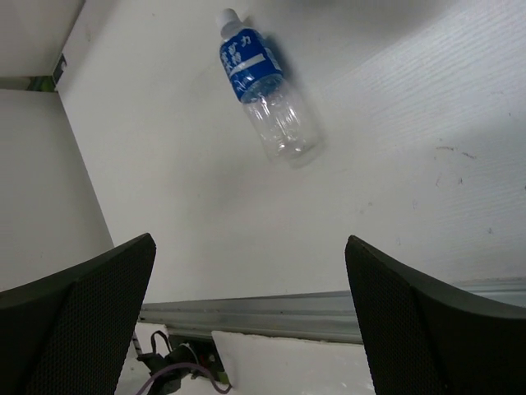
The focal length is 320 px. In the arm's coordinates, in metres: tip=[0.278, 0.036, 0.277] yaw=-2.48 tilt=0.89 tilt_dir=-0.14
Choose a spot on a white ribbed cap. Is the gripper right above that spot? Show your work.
White ribbed cap: pixel (227, 16)
Going straight down, the gripper lands at: (419, 165)
Offset right in the image ≈ -0.244 m
Offset up in the image ≈ 0.171 m
Image right, in the arm's axes = (cos(yaw), sin(yaw)) = (cos(-2.48), sin(-2.48)) = (-0.789, -0.614)
Image up, in the arm's axes = (-sin(yaw), cos(yaw)) = (0.614, -0.789)
Move = offset right × image right + offset up × image up = -0.244 × (-0.789, -0.614) + 0.171 × (0.614, -0.789) = (0.298, 0.015) m
Target = tip + move = (0.278, 0.036) + (0.298, 0.015) = (0.576, 0.051) m
Distance to move = √(0.298² + 0.015²) = 0.298 m
Lined up (within 0.02 m)? 0.298 ≥ 0.02, so no
